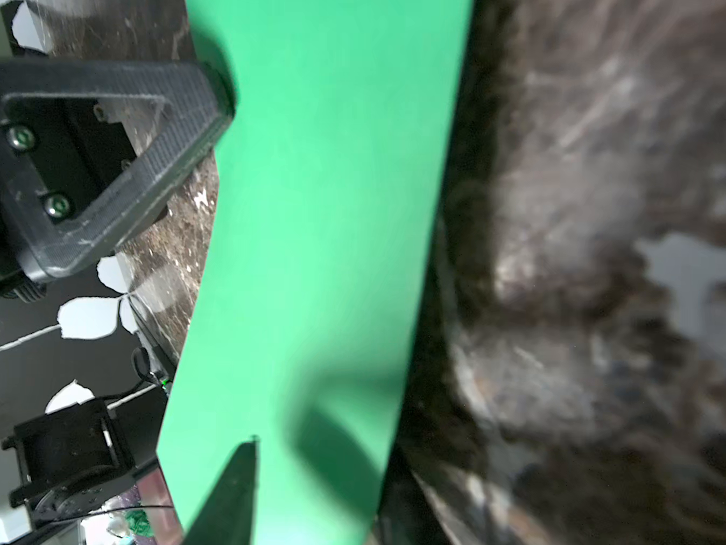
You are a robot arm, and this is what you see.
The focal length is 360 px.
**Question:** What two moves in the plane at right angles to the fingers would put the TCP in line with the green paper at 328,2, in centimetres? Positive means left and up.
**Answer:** (-0.2, 9.5)

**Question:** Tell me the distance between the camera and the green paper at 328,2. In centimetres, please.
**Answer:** 6.4

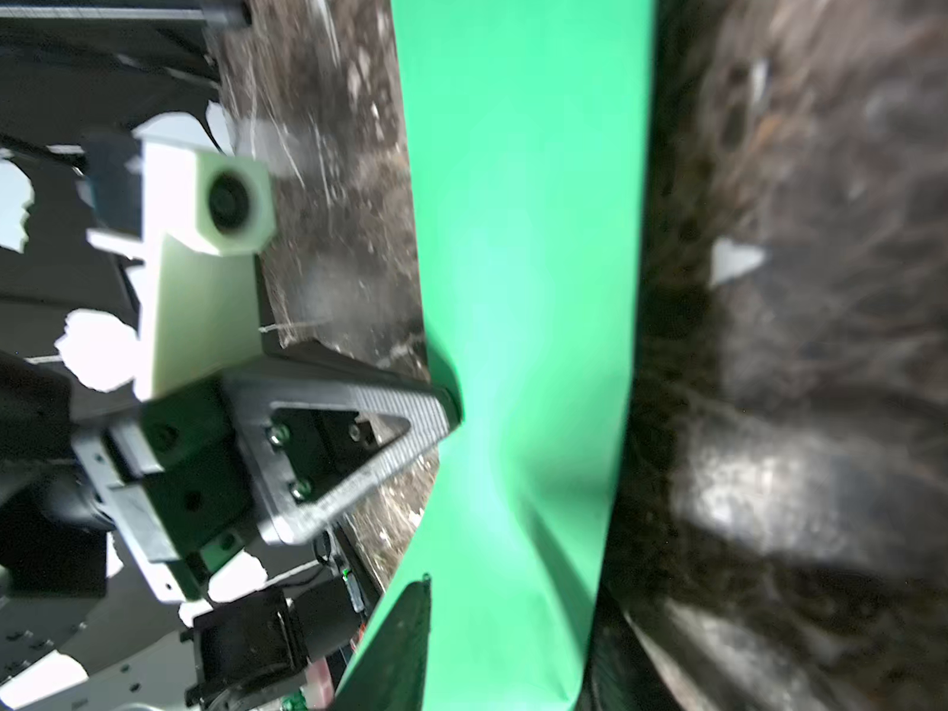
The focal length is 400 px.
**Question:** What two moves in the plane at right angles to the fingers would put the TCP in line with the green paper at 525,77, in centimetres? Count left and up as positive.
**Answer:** (-0.4, 9.9)

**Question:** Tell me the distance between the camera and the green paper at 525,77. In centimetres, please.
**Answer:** 7.1

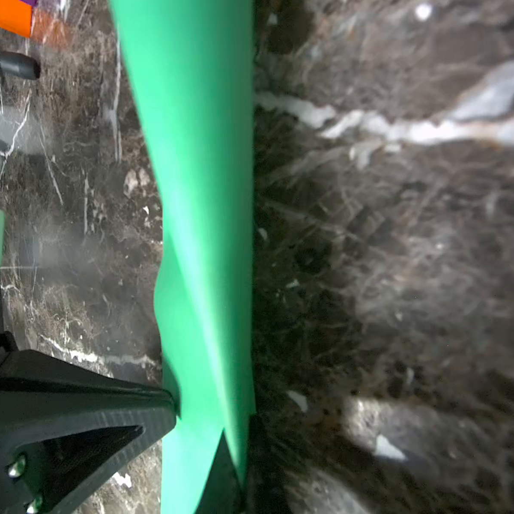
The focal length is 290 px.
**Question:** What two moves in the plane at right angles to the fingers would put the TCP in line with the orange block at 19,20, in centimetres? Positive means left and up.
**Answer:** (19.9, 15.5)

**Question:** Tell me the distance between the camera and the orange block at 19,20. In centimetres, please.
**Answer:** 25.8

